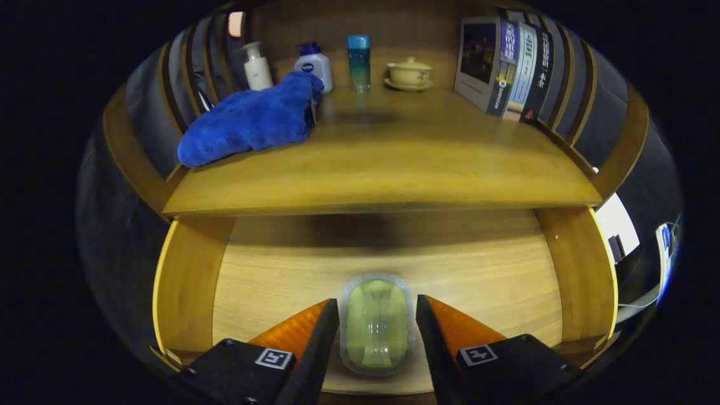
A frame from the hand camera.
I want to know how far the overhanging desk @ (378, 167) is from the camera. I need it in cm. 18.2 cm
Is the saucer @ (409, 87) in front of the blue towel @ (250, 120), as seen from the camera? no
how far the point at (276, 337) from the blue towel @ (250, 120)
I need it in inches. 8.2 in
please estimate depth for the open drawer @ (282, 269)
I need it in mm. 251 mm
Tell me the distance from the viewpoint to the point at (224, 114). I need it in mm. 190 mm
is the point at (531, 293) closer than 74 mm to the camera no
